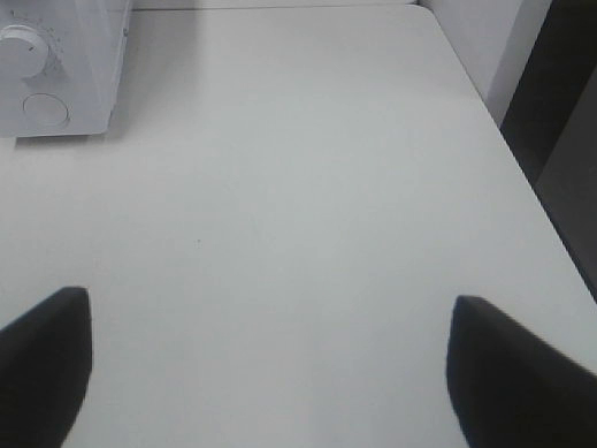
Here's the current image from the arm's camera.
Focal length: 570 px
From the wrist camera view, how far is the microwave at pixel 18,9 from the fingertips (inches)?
About 15.2 in.
